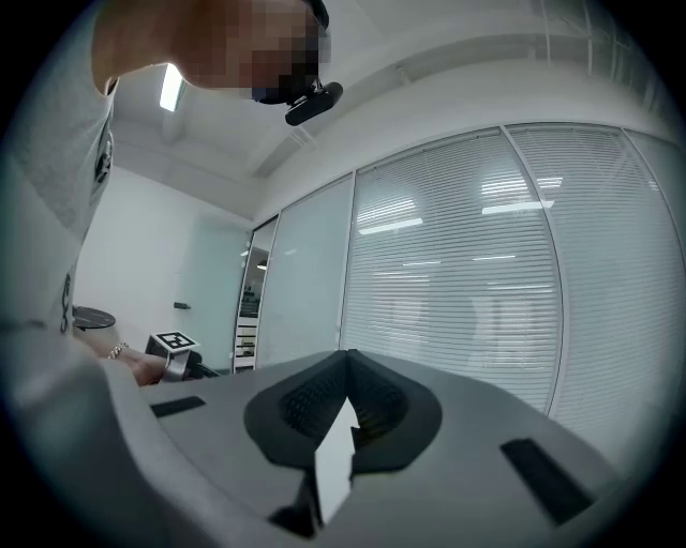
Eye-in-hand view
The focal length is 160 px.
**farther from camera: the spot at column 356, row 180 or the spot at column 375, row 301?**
the spot at column 356, row 180

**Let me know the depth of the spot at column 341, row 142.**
55.2 in

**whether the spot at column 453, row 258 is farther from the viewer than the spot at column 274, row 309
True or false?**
false

